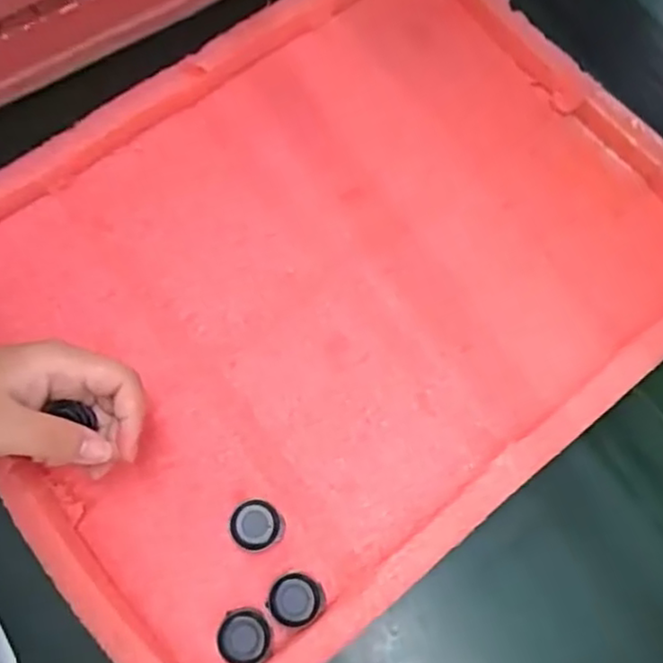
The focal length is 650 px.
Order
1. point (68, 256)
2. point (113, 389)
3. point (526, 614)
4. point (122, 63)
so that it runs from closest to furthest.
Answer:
1. point (113, 389)
2. point (526, 614)
3. point (68, 256)
4. point (122, 63)

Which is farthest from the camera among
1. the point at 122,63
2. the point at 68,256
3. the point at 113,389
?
the point at 122,63

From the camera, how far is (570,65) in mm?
467

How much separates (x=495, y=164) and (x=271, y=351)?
8.18 inches

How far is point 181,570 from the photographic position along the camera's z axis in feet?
1.23

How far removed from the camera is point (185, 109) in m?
0.47

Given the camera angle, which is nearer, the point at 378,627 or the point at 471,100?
the point at 378,627

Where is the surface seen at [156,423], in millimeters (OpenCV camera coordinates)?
(-107, 57, 400)

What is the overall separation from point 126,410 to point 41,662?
0.570 ft

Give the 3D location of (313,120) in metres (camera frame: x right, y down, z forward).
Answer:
(-0.012, -0.150, 0.471)

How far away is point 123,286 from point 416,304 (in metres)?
0.19

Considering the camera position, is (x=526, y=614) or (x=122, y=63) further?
(x=122, y=63)

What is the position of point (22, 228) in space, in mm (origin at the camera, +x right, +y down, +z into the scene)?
(-206, -68, 442)

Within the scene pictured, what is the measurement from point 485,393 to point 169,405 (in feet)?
0.65

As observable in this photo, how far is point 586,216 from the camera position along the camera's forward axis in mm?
454

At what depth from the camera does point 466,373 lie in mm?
416

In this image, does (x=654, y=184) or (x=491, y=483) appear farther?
(x=654, y=184)

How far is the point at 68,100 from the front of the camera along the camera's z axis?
51.3 centimetres

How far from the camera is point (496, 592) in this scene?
39.7 cm

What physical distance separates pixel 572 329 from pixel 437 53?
23.2 cm

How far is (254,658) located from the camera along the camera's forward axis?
1.152 feet

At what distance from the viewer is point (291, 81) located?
48.2cm

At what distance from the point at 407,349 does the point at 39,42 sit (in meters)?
0.33
